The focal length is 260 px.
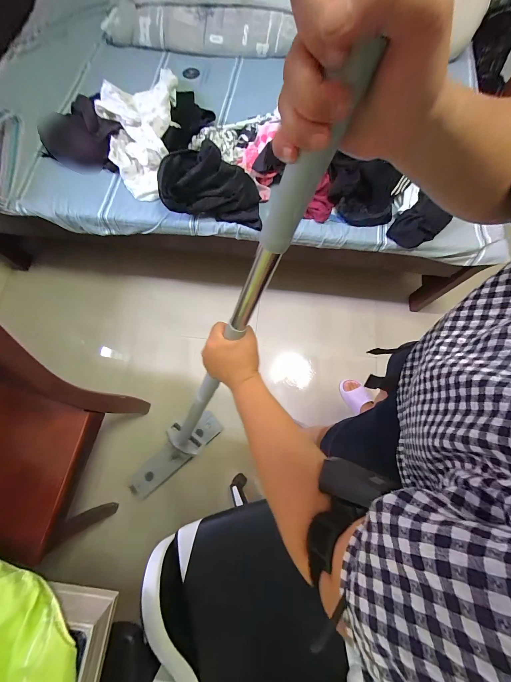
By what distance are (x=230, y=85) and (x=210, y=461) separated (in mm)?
1605

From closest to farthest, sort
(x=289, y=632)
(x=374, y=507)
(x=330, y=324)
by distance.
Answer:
(x=374, y=507), (x=289, y=632), (x=330, y=324)

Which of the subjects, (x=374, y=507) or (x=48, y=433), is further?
(x=48, y=433)

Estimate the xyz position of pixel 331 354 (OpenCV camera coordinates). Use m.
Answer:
(0.371, 0.067, 1.251)

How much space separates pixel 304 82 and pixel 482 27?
188.4cm

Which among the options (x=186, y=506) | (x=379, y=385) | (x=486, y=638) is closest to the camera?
(x=486, y=638)

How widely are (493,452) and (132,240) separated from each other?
3.864ft

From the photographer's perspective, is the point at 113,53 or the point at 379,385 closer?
the point at 379,385

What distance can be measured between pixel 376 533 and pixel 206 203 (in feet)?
3.05

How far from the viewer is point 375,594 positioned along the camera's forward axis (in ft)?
0.44

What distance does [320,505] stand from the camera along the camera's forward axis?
245 millimetres

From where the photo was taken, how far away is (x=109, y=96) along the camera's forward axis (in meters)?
0.92

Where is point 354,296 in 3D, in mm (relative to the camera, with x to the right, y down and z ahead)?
(492, -220, 1276)

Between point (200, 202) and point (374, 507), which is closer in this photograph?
point (374, 507)

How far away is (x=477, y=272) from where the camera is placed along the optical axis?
3.071 feet

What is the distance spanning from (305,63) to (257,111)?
5.457 ft

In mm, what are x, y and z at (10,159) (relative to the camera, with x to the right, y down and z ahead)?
(-917, -677, 964)

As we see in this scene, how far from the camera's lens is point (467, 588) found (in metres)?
0.10

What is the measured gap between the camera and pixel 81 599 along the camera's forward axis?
0.43 metres

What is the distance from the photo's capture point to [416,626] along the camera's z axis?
11.4 centimetres

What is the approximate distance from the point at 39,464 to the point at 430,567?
3.930 ft

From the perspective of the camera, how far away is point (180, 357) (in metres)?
1.44

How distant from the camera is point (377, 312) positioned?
127.4 cm
